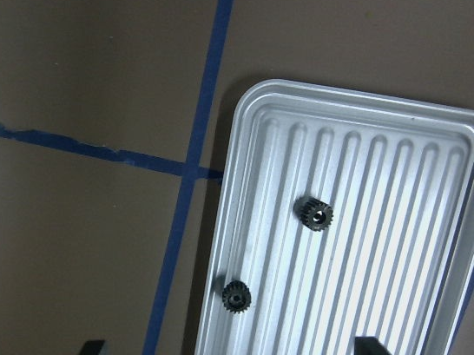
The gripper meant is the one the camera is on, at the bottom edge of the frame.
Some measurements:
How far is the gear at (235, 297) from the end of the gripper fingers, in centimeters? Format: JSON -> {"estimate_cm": 14.5}
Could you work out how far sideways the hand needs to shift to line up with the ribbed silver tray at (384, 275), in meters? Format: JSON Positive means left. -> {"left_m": -0.133}
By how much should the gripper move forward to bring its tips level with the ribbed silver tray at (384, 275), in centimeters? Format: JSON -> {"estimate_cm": 15.4}
